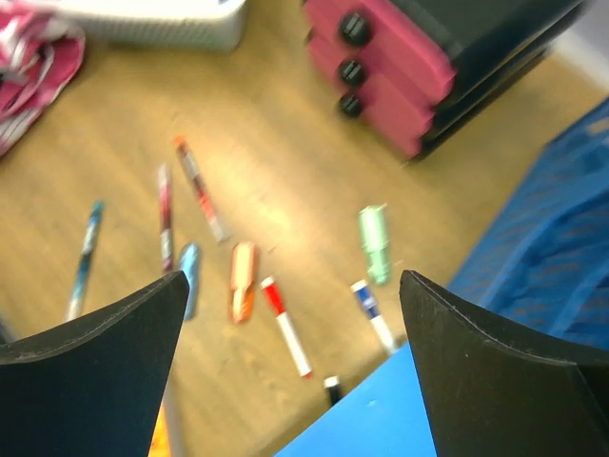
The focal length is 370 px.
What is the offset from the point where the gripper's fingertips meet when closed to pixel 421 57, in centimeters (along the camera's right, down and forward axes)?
(9.1, -14.9, 12.9)

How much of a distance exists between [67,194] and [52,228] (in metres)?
0.044

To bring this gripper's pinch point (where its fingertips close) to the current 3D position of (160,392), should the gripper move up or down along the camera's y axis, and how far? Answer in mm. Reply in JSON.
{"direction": "down", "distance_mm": 34}

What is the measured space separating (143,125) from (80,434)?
457 millimetres

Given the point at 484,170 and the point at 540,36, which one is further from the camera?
the point at 484,170

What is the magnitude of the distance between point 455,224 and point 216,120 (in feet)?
1.020

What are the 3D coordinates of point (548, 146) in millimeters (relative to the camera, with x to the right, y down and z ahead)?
(274, -96, 420)

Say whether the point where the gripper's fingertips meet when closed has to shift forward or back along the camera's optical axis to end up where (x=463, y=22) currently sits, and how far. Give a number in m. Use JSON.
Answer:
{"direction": "forward", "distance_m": 0.114}

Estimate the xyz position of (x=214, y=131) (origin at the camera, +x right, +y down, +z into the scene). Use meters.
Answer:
(-0.114, -0.122, 0.461)

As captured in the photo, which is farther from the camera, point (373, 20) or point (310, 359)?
point (310, 359)

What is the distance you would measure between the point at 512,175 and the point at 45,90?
584 mm

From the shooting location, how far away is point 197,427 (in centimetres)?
39.0

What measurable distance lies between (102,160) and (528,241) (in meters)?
0.471

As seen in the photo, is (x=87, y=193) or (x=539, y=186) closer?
(x=539, y=186)

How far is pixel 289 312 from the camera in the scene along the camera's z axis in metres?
0.408

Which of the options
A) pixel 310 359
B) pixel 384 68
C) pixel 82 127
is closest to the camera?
pixel 384 68

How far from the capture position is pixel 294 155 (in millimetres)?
447

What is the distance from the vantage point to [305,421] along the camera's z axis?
0.384 meters

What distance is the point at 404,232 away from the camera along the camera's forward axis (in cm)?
41.9

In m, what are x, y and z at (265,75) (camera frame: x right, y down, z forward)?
(-0.052, -0.197, 0.473)

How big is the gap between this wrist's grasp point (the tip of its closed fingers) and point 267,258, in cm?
27.6

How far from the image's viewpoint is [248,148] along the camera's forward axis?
0.453m

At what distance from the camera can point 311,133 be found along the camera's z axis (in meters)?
0.452

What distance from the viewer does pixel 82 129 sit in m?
0.474

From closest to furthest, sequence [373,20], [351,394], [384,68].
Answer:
1. [373,20]
2. [384,68]
3. [351,394]

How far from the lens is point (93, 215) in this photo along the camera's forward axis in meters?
0.445

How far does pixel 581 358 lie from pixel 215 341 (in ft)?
1.271
